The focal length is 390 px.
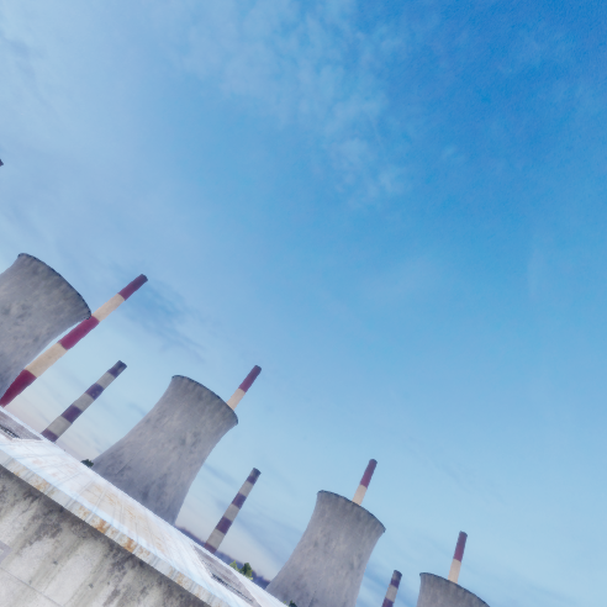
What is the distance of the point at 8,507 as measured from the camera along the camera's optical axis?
8492 mm

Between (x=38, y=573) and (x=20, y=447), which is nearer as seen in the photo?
(x=38, y=573)

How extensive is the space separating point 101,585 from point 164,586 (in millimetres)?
1225

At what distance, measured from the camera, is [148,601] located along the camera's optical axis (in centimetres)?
881

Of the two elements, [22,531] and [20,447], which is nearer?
[22,531]

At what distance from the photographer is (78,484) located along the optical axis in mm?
10825

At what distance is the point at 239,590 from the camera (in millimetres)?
13486

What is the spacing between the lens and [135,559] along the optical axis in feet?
29.4

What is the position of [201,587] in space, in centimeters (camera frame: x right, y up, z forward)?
(-207, -602, 890)

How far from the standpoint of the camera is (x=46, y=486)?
851 centimetres

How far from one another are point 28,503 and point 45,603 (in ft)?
6.00

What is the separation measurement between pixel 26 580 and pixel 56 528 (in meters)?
0.87

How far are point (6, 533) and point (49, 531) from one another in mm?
696

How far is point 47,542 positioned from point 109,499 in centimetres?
358

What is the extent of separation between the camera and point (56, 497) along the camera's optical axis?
27.9 feet

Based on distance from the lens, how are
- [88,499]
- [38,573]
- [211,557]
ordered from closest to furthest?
[38,573]
[88,499]
[211,557]

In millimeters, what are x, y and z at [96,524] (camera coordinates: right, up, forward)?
(-4089, -4446, 8601)

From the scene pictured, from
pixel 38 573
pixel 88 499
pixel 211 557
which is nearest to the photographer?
pixel 38 573

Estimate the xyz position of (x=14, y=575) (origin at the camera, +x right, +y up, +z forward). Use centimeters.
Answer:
(-535, -508, 817)

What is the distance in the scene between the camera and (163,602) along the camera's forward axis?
8886mm

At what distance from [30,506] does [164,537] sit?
15.5 ft

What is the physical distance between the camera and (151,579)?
895cm
